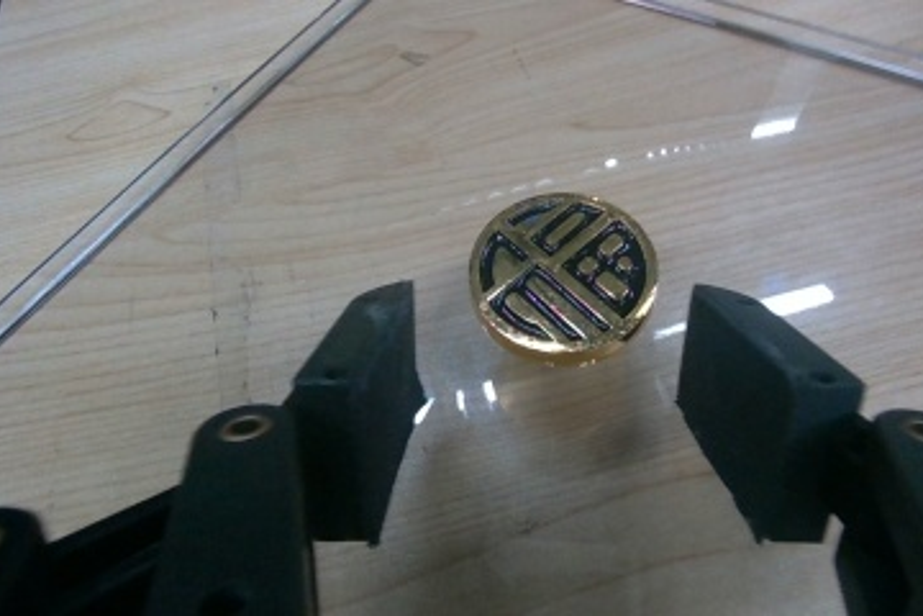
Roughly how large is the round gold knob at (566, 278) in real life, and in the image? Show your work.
Actual size ≈ 3.2 cm
Opposite edges: (470, 278), (655, 278)
Size in pixels = 655 - 470 = 185 px
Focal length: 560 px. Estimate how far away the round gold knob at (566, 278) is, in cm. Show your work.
Distance from the camera = focal length · actual size / size in pixels = 560 · 3.2 / 185 = 9.7 cm
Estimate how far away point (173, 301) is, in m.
0.14
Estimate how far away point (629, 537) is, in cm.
10.6
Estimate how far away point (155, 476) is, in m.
0.12
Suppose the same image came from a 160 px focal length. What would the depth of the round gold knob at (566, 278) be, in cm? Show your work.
Distance from the camera = focal length · actual size / size in pixels = 160 · 3.2 / 185 = 2.8 cm
